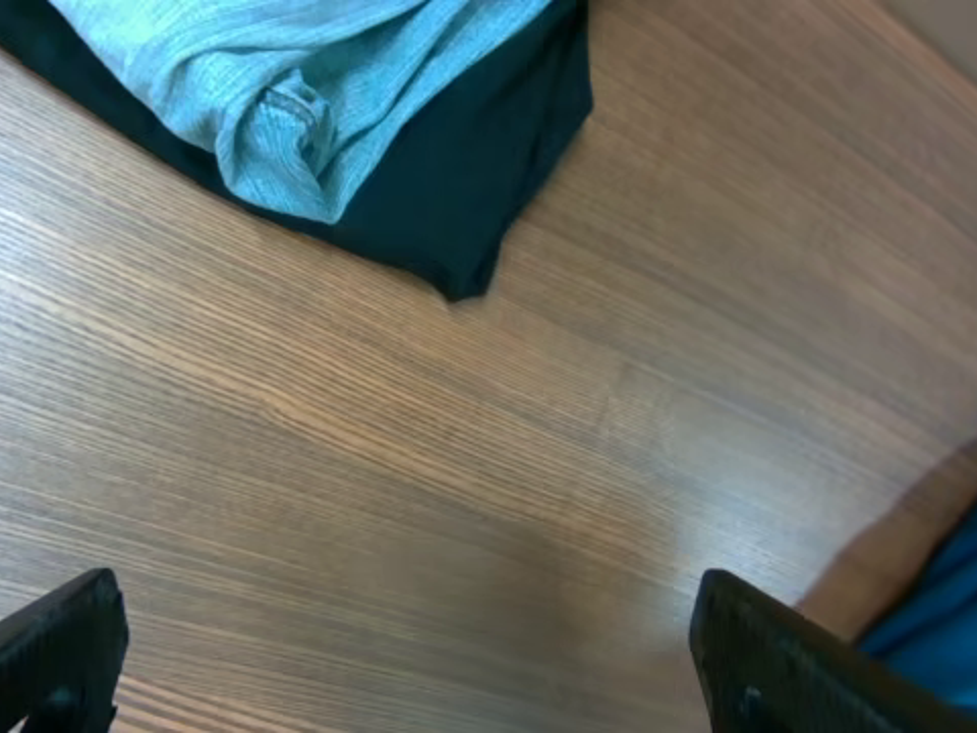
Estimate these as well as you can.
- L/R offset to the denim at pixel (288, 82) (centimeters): left by 5
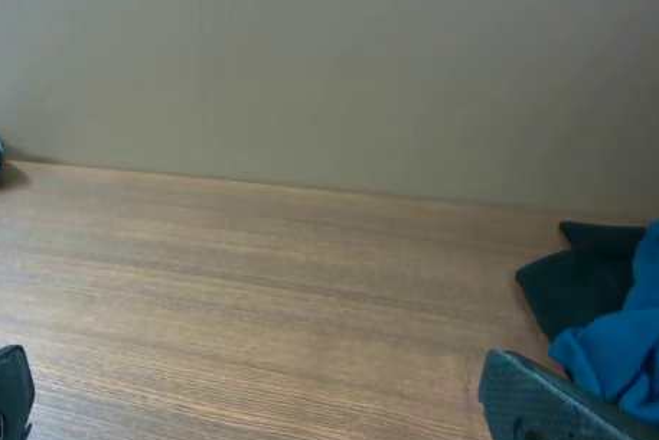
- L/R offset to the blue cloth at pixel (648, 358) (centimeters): right by 22
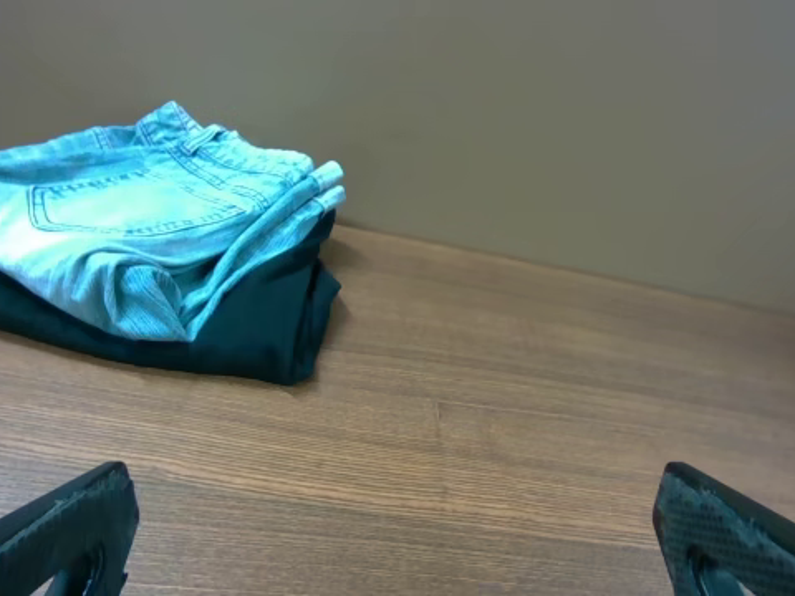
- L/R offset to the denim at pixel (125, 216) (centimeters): left by 20
